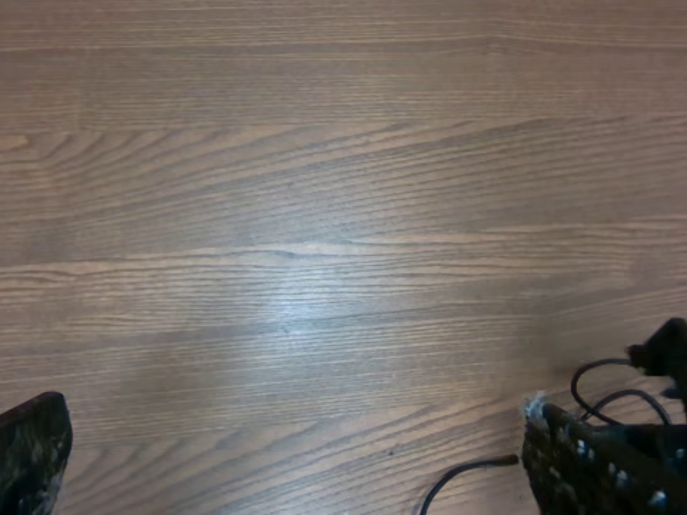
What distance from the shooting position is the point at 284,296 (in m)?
0.430

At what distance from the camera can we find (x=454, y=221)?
48.3 cm

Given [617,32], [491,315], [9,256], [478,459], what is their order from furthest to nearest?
1. [617,32]
2. [491,315]
3. [478,459]
4. [9,256]

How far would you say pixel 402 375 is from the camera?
1.446 feet

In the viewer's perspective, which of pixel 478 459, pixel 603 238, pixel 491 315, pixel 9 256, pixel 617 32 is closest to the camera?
pixel 9 256

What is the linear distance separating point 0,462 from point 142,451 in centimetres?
35.6

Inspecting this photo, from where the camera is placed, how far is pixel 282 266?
1.429 ft

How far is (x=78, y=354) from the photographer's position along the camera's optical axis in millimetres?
382

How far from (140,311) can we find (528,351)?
372mm

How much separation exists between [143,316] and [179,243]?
7.3cm

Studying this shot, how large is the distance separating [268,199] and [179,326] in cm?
14.5

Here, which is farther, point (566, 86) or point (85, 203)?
point (566, 86)

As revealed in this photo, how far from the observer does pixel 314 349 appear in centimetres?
42.7

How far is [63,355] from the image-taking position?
37.9 centimetres

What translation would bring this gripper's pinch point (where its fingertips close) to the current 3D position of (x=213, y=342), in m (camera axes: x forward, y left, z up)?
(0.314, 0.108, -0.043)

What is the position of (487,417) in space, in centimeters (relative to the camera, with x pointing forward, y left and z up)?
(45.1, -13.5, -15.1)

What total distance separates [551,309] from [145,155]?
1.409 ft

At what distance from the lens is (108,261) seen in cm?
40.2

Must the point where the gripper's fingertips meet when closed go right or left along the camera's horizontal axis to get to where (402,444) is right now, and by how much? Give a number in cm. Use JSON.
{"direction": "right", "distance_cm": 6.2}

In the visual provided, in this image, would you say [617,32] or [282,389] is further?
[617,32]

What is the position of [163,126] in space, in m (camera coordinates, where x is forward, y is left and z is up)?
(0.437, 0.174, 0.127)

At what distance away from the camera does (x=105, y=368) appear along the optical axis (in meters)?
0.385

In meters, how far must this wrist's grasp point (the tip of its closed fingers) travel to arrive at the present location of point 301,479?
0.348

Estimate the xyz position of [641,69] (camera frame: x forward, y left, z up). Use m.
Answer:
(0.575, -0.350, 0.222)

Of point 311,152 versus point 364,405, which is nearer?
point 364,405

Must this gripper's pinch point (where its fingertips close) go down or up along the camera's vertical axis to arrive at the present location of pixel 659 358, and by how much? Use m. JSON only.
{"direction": "down", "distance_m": 0.036}

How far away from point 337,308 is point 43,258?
0.268 m
